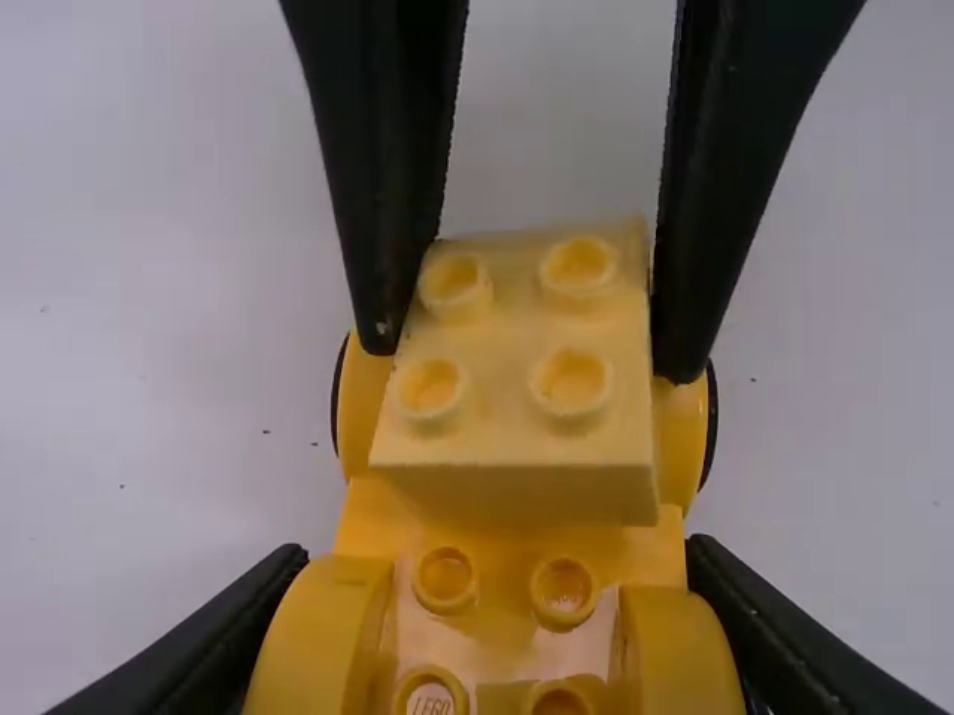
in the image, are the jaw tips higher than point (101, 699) yes
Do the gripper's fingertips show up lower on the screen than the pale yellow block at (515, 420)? yes
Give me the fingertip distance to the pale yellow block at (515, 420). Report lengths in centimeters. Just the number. 3.9
